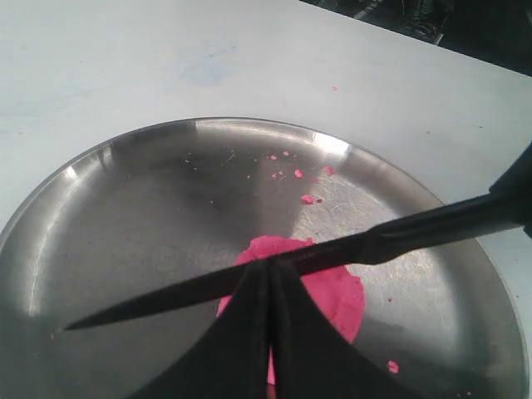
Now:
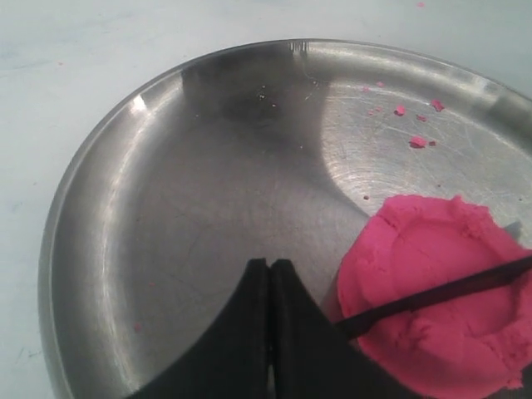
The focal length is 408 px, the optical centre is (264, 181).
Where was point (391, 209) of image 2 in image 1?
[256, 247]
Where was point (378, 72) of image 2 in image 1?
[284, 144]
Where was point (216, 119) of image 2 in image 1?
[144, 179]
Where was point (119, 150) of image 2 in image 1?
[57, 203]
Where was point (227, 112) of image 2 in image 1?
[154, 174]
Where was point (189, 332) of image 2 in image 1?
[93, 341]
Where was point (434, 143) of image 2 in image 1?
[320, 200]
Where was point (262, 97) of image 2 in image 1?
[186, 162]
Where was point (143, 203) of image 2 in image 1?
[72, 244]
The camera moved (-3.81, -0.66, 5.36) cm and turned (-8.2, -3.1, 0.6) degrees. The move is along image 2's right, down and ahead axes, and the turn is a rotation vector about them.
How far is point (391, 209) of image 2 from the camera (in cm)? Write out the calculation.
Match in image 1: (256, 247)
Lens distortion: small
With the camera's turn undone = (256, 247) rotated by (8.2, 3.1, -0.6) degrees = (278, 188)
Parallax in x = 278 - 391 = -113 px
Pixels from centre = 278 - 264 = 14 px
Depth = (focal length × move right - pixels from centre × move ahead) / parallax = (408 × (-3.81) - 14 × 5.36) / (-113) = (-1554.48 - 75.04) / (-113) = -1629.52 / (-113) = 14.4 cm
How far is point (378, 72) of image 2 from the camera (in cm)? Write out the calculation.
Match in image 1: (284, 144)
Lens distortion: small
With the camera's turn undone = (284, 144) rotated by (8.2, 3.1, -0.6) degrees = (306, 83)
Parallax in x = 306 - 378 = -72 px
Pixels from centre = 306 - 264 = 42 px
Depth = (focal length × move right - pixels from centre × move ahead) / parallax = (408 × (-3.81) - 42 × 5.36) / (-72) = (-1554.48 - 225.12) / (-72) = -1779.6 / (-72) = 24.7 cm
